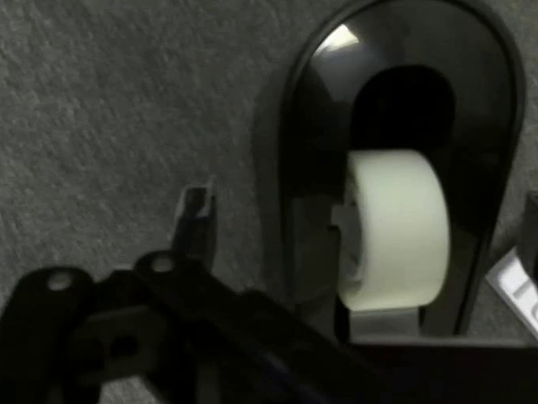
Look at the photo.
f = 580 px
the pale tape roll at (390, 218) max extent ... 0.042m
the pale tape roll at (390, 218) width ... 0.026m
